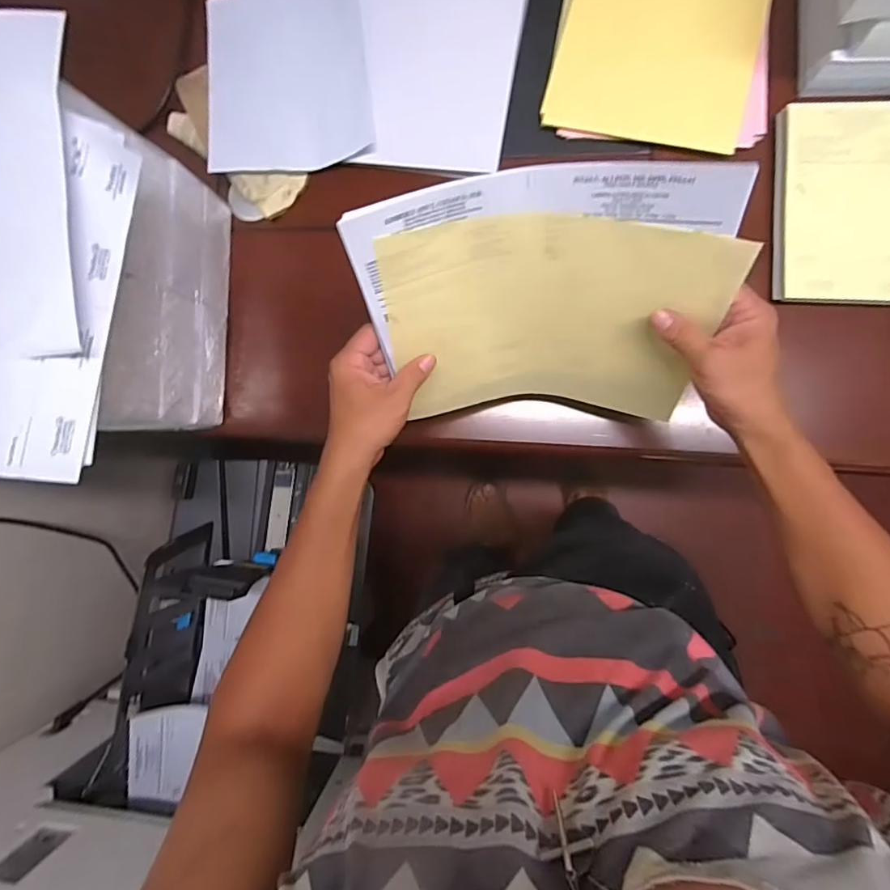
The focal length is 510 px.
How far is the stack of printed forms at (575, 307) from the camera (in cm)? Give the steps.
Opposite edges: (341, 243), (760, 245)
Real size ≈ 35.9 cm
Apparent size = √((760 − 341)² + (245 − 243)²) = 419 px
Depth = focal length × real size / apparent size = 510 × 35.9 / 419 = 43.7 cm
